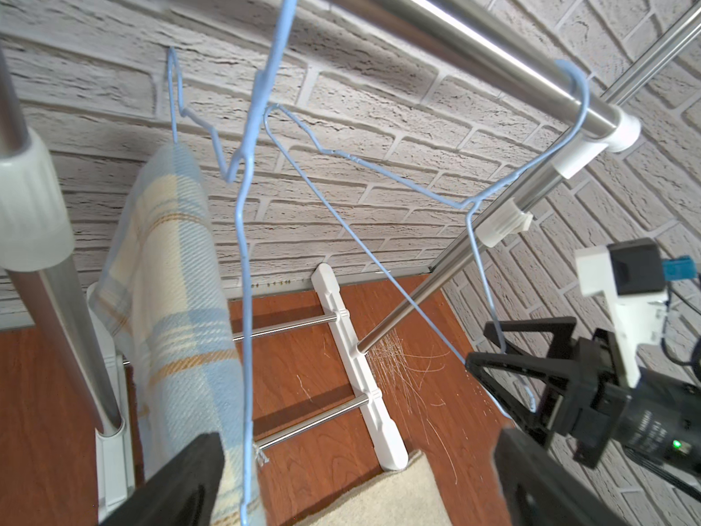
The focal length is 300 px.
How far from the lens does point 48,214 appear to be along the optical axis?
121mm

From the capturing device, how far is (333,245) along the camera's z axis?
2.024ft

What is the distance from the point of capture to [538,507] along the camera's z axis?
0.071 m

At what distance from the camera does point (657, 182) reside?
20.80 inches

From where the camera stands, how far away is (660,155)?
20.60 inches

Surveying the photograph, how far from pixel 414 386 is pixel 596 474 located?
443mm

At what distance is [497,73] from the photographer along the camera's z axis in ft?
0.506

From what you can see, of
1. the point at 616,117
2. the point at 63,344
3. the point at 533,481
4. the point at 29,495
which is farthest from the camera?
the point at 29,495

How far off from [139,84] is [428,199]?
1.620 ft

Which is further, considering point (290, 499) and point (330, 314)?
point (330, 314)

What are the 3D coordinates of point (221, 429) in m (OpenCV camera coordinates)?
(-0.063, 0.076, 0.147)

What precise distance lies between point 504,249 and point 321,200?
524mm

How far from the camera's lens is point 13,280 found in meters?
0.134

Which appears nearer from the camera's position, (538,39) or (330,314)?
(538,39)

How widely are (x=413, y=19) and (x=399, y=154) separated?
0.378 metres

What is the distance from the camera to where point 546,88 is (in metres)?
0.171

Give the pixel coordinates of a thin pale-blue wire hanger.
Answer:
(247, 279)

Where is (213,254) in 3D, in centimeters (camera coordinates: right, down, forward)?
(-8.9, -0.5, 20.1)
